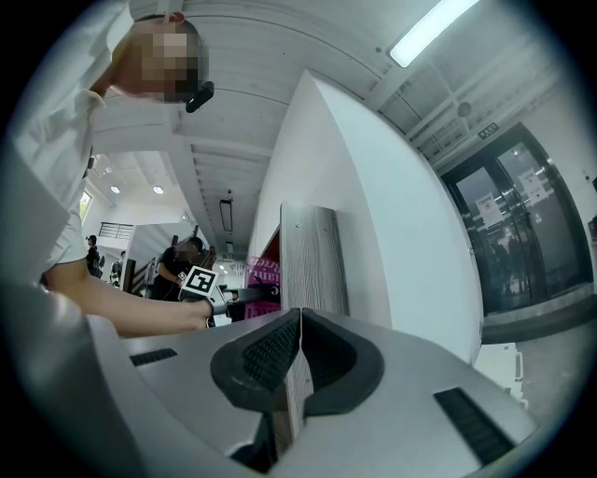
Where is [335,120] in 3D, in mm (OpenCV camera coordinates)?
(106, -365, 351)

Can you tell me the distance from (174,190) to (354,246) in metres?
7.202

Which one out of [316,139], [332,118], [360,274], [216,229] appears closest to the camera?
[360,274]

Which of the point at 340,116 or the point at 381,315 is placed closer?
the point at 381,315

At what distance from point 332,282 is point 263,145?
1.738 meters

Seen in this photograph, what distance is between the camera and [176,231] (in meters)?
3.920

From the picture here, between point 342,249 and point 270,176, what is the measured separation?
1376 mm

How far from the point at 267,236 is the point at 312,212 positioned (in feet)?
3.098

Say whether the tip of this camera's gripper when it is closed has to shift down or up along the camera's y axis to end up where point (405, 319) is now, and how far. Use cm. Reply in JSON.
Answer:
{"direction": "down", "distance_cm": 6.7}

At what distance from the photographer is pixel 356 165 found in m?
0.273

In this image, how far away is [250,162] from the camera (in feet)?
5.915

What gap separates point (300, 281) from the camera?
9.13 inches

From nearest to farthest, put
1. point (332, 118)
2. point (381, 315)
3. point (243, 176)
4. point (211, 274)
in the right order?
point (381, 315) < point (211, 274) < point (332, 118) < point (243, 176)

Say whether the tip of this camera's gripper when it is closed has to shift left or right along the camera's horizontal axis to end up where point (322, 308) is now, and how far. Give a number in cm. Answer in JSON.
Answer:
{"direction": "right", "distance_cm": 4.4}

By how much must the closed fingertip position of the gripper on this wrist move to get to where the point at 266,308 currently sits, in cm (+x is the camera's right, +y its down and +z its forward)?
(-8.2, 12.5, 23.3)

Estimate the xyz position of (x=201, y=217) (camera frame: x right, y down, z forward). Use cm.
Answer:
(-217.2, -48.1, 271.5)

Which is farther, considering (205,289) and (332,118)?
(332,118)

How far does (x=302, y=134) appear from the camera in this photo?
0.625m

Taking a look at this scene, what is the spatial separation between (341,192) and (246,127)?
166.2cm

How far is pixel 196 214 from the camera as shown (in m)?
2.480

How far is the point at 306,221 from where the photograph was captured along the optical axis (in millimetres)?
281

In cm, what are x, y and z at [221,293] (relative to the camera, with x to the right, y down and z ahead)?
(-17.0, 11.5, 26.9)

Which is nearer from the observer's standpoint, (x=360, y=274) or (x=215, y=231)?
(x=360, y=274)

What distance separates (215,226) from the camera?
328.1 centimetres

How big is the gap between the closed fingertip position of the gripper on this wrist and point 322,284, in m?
0.149

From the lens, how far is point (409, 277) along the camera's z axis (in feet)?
0.646

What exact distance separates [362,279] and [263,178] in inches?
88.49
